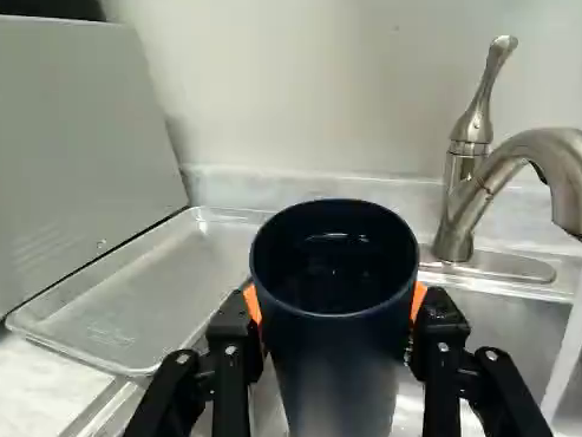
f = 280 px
For this image, is the spot at pixel column 450, row 157 less than 20 cm away from the camera? Reply YES or NO.
Answer: NO
In terms of distance from the camera, by what margin does the spot at pixel column 570, row 111 exceed the spot at pixel column 419, row 315? Reply in plain English.
Answer: Depth difference is 20.6 cm.
Between the spot at pixel column 293, row 177 and the spot at pixel column 419, row 315, what's the distance? Reply in plain English.
Answer: roughly 41.7 cm
Judging from the image, how far is the spot at pixel column 371, row 76 from the spot at pixel column 450, row 157? Reply in plain English.
Answer: Around 18.6 cm.
